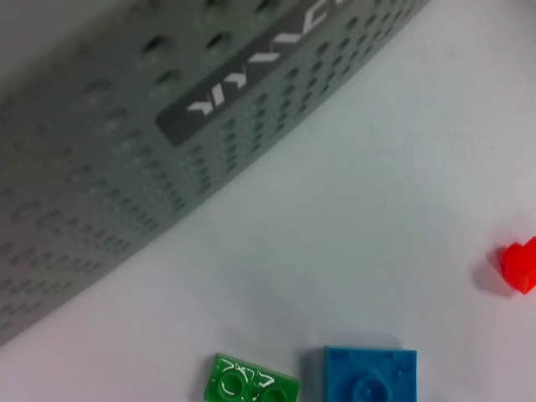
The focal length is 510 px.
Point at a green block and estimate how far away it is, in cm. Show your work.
Location: (252, 385)
Edge pixels: (208, 377), (291, 377)
Span in the image = 291 - 208 = 83 px
True span ≈ 2.9 cm
Distance from the camera = focal length · true span / span in the image = 510 · 2.9 / 83 = 17.8 cm
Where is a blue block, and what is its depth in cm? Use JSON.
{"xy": [368, 376], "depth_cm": 18.2}
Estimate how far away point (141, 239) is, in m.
0.162
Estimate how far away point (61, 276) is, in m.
0.139
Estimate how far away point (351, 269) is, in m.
0.196
